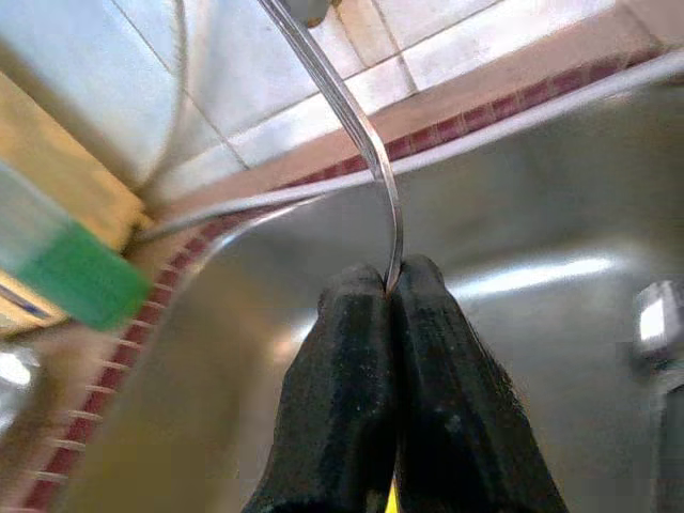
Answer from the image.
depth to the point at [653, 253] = 0.282 meters.
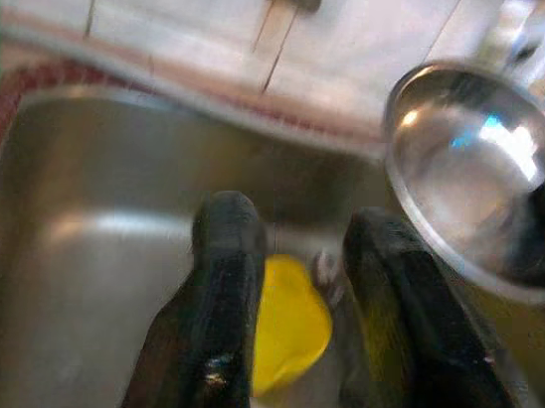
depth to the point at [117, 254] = 0.385 meters.
